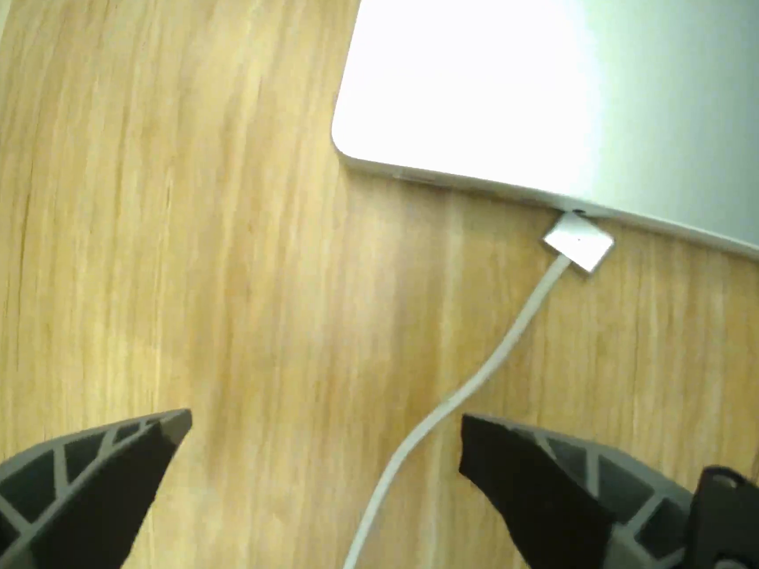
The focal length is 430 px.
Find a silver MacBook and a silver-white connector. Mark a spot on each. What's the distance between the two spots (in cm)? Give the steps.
Silver MacBook: pixel (653, 49), depth ~ 10.6 cm
Silver-white connector: pixel (574, 235), depth ~ 11.9 cm
Gap in the image plane ~ 5.8 cm
Depth gap = 11.9 - 10.6 = 1.3 cm
Straight-line distance = sqrt(gap in the image plane**2 + depth gap**2) = sqrt(5.8**2 + 1.3**2) = 5.9 cm
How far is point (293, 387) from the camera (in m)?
0.137
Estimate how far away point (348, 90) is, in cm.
12.0
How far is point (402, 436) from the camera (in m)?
0.131
